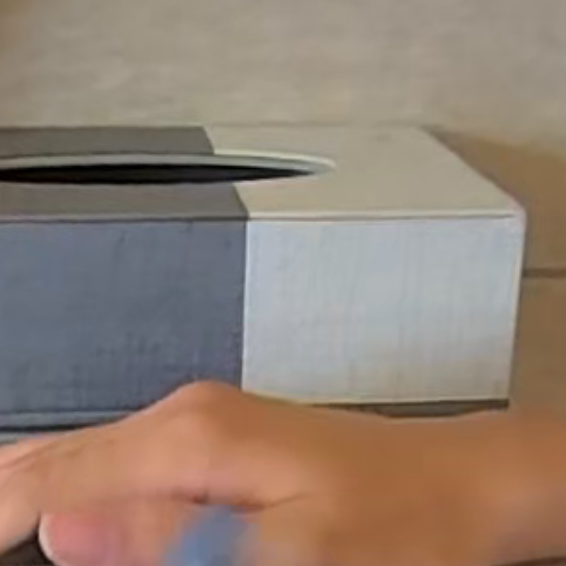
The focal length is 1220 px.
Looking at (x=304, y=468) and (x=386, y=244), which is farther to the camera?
(x=386, y=244)

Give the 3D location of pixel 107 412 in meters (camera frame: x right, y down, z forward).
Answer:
(-0.056, 0.042, 0.391)

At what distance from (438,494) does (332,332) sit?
9.9 centimetres

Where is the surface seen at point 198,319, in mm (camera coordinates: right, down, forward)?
(-27, 11, 386)

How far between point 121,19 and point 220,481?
9.01 inches

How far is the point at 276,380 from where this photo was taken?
39.9cm

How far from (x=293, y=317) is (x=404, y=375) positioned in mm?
44

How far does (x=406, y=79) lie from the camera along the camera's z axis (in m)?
0.49

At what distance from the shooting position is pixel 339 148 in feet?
1.62

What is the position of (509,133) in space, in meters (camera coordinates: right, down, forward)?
(0.092, -0.062, 0.508)

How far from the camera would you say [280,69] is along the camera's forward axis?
48.3cm

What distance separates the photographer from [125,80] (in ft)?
1.55

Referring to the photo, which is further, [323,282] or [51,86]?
[51,86]

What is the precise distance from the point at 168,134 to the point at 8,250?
0.13 m

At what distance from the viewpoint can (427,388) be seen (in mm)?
411

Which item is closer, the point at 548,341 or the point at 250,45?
the point at 250,45

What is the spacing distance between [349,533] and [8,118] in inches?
9.64

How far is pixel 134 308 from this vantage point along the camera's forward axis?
0.38 meters

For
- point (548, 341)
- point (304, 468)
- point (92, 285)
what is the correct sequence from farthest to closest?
1. point (548, 341)
2. point (92, 285)
3. point (304, 468)

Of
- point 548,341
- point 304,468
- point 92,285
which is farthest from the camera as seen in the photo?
point 548,341

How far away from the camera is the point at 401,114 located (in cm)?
49.3

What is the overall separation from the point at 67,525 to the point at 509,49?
0.30 meters

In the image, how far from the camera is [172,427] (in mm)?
304
